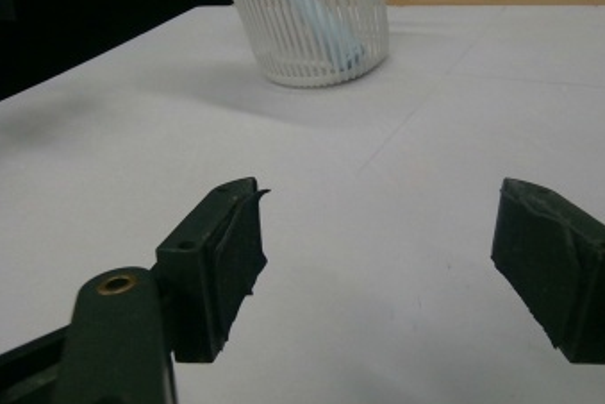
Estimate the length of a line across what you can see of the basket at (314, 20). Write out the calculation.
Physical size: about 11.9 cm
Opposite edges: (247, 33), (388, 33)
Apparent size = 388 - 247 = 141 px
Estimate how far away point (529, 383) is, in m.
0.132
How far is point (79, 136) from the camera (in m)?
0.351
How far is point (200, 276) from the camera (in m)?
0.069
